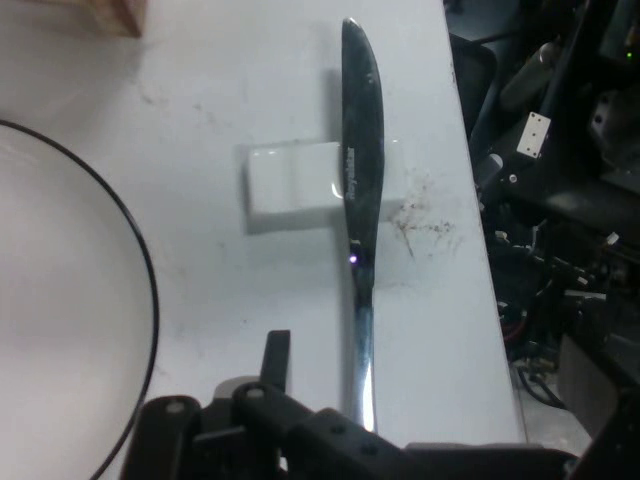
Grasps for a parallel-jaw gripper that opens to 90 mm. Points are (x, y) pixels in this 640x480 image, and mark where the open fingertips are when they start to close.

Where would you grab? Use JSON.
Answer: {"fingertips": [[232, 183], [418, 180]]}

